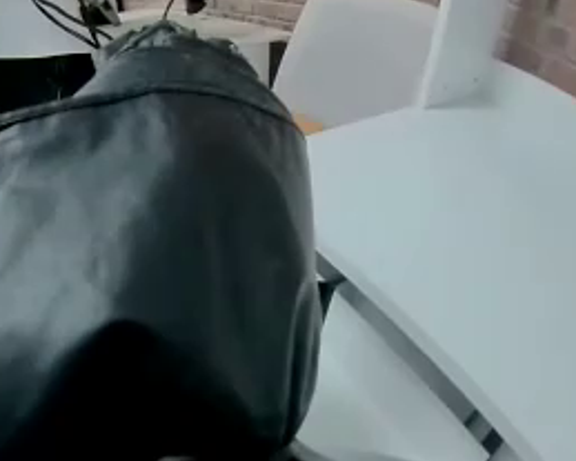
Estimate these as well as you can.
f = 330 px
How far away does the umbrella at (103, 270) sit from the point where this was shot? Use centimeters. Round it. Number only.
6
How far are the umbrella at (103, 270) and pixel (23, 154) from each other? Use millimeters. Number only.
30
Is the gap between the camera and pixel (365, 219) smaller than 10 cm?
nope
